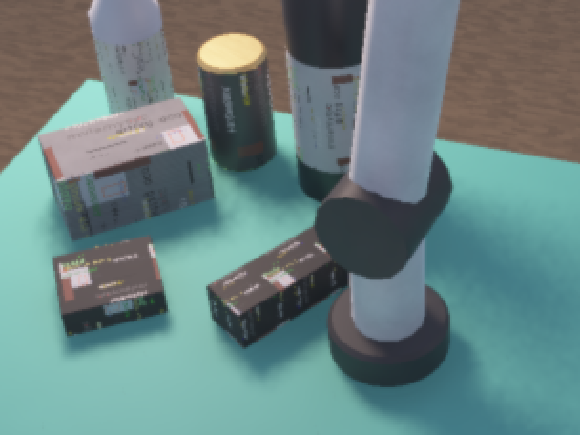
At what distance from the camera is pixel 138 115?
1.131m

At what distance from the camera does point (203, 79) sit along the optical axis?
1.111 meters

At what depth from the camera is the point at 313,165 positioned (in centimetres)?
109.7

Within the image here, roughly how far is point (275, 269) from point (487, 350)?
19.0cm

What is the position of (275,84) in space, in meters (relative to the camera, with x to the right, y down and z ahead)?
(-0.030, -0.288, 2.558)

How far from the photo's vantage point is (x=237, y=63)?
109.4 cm

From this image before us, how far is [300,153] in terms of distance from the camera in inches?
43.51

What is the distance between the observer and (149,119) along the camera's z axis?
3.692 ft

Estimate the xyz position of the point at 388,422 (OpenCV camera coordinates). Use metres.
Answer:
(0.077, 0.159, 0.914)

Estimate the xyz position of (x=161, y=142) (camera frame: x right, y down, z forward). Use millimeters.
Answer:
(-117, -70, 1096)

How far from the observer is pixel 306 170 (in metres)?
1.111

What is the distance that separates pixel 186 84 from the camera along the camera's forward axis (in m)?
2.582

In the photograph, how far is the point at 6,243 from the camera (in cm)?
111.5
